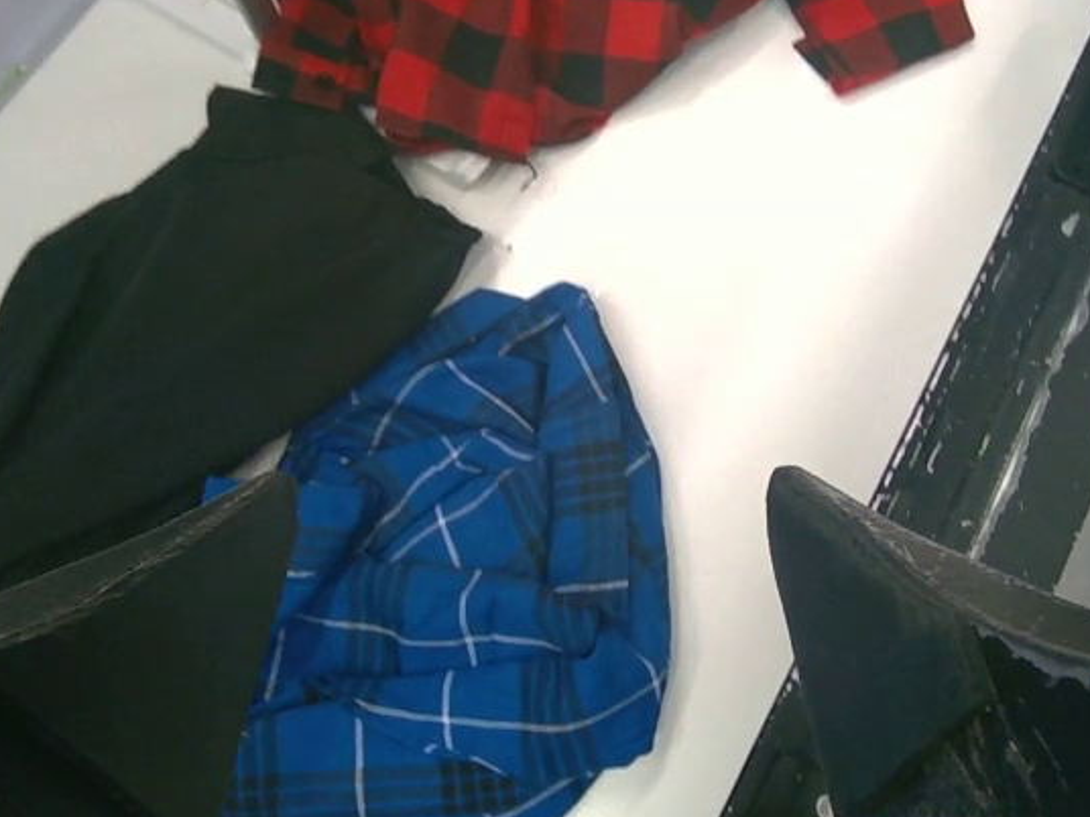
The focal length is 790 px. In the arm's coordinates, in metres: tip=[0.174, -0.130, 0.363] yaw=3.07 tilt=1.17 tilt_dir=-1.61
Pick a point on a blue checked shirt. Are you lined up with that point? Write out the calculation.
Blue checked shirt: at (482, 592)
Going straight down, the gripper lands at: (594, 580)
Gap right in the image ≈ -0.060 m
Gap up in the image ≈ -0.006 m
Image right, in the arm's axes = (cos(yaw), sin(yaw)) = (cos(3.07), sin(3.07)) = (-0.997, 0.072)
Image up, in the arm's axes = (-sin(yaw), cos(yaw)) = (-0.072, -0.997)
Move = gap right · image right + gap up · image up = -0.060 · (-0.997, 0.072) + (-0.006) · (-0.072, -0.997) = (0.060, 0.002) m
Goal = tip + move = (0.174, -0.130) + (0.060, 0.002) = (0.234, -0.128) m
Length of the move = √(0.060² + 0.002²) = 0.060 m
Lined up (within 0.02 m)? 0.060 ≥ 0.02, so no
